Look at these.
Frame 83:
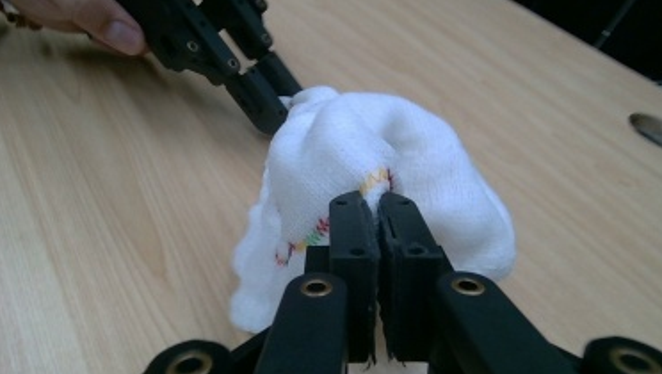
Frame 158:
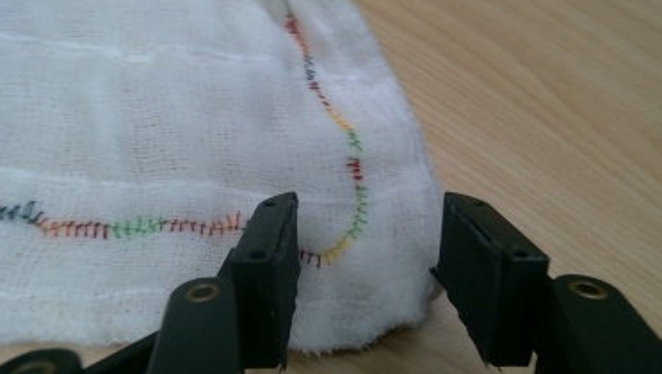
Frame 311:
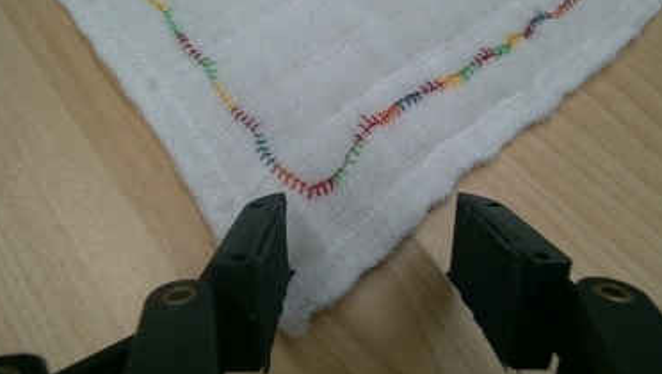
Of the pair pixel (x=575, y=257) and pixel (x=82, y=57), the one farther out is pixel (x=82, y=57).
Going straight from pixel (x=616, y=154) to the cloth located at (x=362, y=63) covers 0.095 metres.
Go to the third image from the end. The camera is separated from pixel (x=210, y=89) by 0.275 metres.
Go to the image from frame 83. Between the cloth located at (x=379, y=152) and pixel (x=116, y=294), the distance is 0.135 metres.
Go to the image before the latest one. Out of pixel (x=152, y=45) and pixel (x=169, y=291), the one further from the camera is pixel (x=152, y=45).
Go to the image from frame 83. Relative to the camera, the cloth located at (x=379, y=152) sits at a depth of 0.125 metres.
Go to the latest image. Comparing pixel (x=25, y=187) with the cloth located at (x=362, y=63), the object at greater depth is the cloth located at (x=362, y=63).
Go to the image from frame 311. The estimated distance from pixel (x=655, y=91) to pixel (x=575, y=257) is 0.083 metres.
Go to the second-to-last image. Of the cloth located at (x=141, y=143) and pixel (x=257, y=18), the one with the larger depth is pixel (x=257, y=18).
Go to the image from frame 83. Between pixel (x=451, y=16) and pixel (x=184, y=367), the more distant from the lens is pixel (x=451, y=16).
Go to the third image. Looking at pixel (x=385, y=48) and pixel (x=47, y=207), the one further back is pixel (x=385, y=48).
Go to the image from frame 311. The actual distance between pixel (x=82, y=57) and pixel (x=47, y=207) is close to 0.057 metres.
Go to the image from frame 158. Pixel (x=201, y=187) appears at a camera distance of 0.098 metres.
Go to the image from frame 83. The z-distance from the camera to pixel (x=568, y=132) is 0.309 metres.
